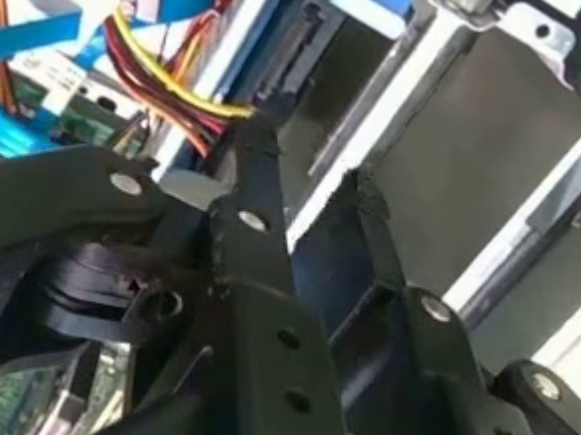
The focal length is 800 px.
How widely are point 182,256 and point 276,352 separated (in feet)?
0.11

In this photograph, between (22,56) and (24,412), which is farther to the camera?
(24,412)

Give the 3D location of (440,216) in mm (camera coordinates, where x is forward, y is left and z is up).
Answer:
(270, -50, 0)

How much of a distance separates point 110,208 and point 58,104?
0.639 feet

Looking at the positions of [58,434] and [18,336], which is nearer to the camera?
[18,336]

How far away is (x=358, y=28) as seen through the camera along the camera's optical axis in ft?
0.60

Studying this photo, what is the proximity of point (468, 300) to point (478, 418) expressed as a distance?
0.11 m

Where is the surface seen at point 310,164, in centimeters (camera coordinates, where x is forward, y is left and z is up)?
(19.9, -0.5, 1.3)

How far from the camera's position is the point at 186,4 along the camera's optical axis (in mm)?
230

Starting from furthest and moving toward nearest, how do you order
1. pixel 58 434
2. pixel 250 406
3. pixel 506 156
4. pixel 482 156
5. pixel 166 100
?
pixel 58 434 > pixel 482 156 > pixel 506 156 > pixel 166 100 > pixel 250 406

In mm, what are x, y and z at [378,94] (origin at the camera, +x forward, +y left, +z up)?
(189, -20, 29)

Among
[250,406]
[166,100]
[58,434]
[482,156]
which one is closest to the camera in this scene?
[250,406]

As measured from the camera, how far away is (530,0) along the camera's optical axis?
172 mm

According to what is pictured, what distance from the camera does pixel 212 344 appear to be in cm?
9.3

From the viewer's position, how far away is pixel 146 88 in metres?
0.17

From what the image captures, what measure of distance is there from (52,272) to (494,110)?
0.645 feet

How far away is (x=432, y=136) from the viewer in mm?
313

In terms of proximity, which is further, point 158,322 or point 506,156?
point 506,156

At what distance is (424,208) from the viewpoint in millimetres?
287

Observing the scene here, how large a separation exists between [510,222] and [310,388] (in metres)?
0.12

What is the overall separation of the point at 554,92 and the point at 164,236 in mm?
141

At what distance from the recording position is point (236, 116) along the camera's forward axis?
0.16 metres

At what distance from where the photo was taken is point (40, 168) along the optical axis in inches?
4.05
